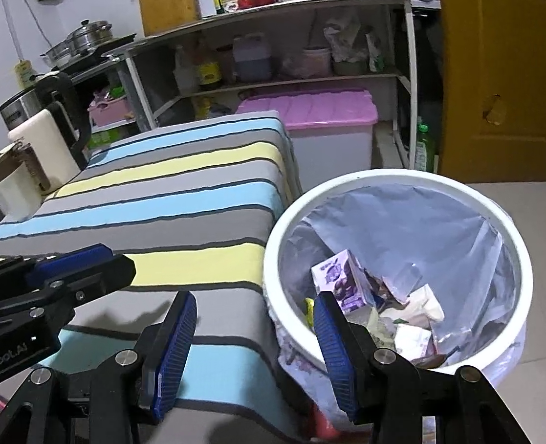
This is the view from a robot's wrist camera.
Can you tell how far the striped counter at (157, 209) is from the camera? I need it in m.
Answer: That's 0.357 m.
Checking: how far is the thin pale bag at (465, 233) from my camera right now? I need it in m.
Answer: Around 0.278 m.
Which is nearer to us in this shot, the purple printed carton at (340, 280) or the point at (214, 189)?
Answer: The closer one is the purple printed carton at (340, 280).
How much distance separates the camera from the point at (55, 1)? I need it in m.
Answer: Roughly 1.065 m from the viewpoint.
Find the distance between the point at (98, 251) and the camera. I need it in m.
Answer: 0.165 m or so.
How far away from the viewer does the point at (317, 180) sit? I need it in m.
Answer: 1.097 m or so.
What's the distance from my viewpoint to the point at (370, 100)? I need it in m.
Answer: That's 1.008 m.
